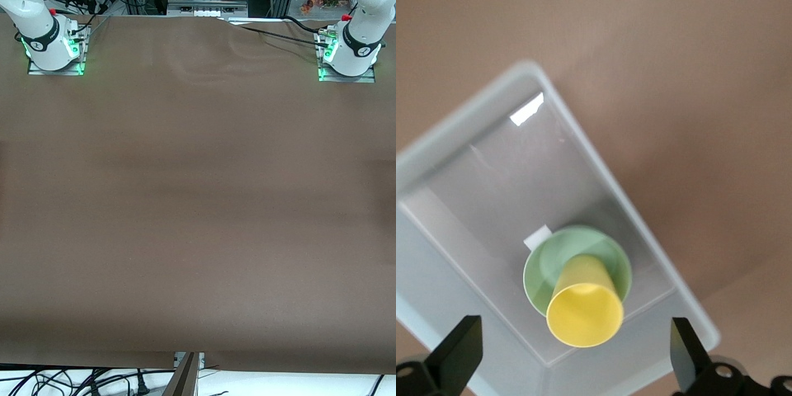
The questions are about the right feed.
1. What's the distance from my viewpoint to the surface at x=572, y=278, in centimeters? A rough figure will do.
32 centimeters from the camera.
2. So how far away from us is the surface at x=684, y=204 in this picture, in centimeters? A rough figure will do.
I'd estimate 39 centimeters.
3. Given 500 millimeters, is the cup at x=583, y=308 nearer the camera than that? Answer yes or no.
yes
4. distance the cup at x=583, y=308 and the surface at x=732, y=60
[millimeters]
Close to 312 millimeters.
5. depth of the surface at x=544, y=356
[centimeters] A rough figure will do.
Roughly 45 centimeters.
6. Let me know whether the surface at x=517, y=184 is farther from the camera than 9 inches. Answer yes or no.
yes
